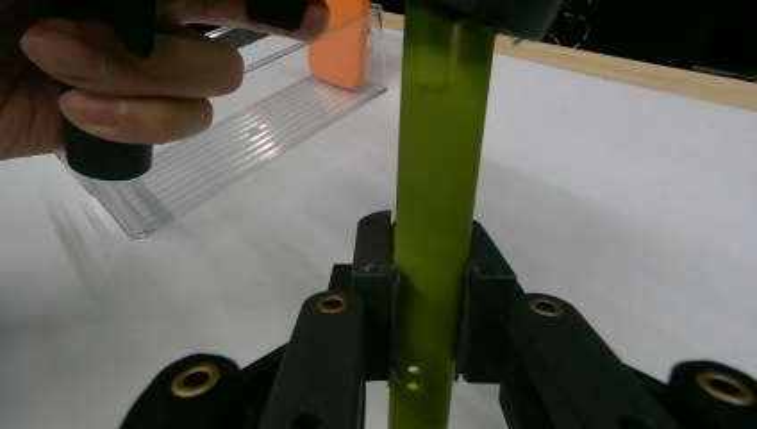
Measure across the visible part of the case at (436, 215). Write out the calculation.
Physical span ≈ 1.4 cm
Edges: (397, 213), (472, 218)
Apparent span = √((472 − 397)² + (218 − 213)²) = 75 px
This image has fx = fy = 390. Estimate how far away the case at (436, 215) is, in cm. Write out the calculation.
Depth = focal length × physical span / apparent span = 390 × 1.4 / 75 = 7.3 cm
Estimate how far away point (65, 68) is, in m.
0.127
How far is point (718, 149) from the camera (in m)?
0.255
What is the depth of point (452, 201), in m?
0.073
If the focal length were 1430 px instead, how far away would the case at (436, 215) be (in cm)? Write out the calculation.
Depth = focal length × physical span / apparent span = 1430 × 1.4 / 75 = 26.7 cm
